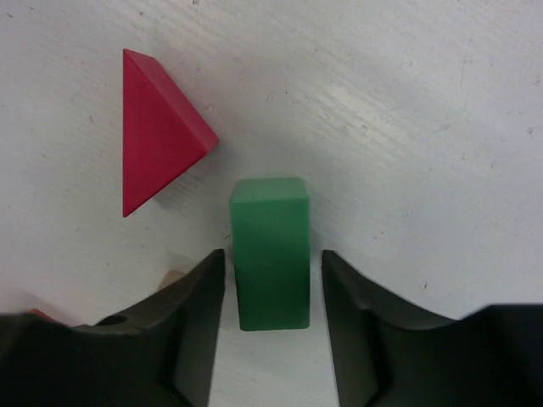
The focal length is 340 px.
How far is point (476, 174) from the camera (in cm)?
14.5
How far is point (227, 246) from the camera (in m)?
0.157
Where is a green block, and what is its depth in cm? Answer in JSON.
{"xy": [270, 245], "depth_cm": 12.4}
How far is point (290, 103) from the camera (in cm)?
13.3
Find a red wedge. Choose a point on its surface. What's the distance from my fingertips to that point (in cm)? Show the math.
Where the fingertips would meet: at (275, 248), depth ~ 14.9 cm
Red wedge: at (158, 135), depth ~ 11.2 cm
Forward = object depth - fingertip depth = 11.2 - 14.9 = -3.7 cm
Right of the fingertips ~ -3.9 cm
Down from the fingertips ~ -4.3 cm
Total distance = sqrt(forward**2 + right**2 + down**2) = sqrt((-3.7)**2 + (-3.9)**2 + (-4.3)**2) = 6.9 cm
